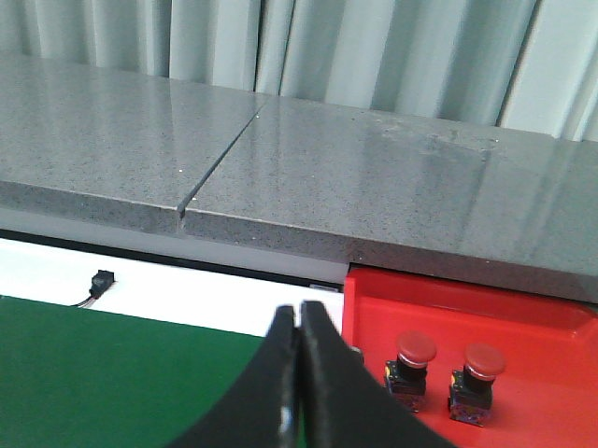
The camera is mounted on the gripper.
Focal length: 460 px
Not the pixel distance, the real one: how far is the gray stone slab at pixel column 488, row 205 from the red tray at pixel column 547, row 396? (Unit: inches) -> 11.5 inches
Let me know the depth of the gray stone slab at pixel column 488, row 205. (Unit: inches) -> 27.6 inches
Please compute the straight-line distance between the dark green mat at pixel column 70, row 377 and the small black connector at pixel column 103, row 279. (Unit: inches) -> 8.8 inches
